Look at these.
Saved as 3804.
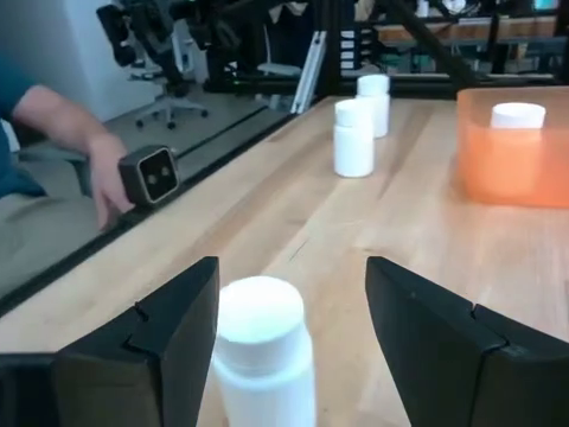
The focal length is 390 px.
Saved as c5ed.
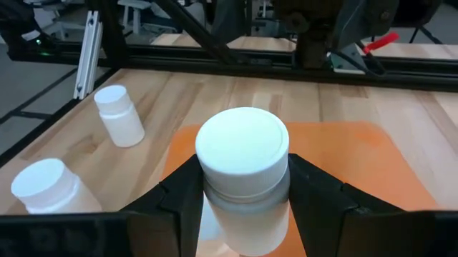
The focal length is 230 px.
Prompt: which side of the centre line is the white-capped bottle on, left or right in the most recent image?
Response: Left.

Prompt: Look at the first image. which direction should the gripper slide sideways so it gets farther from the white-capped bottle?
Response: Left.

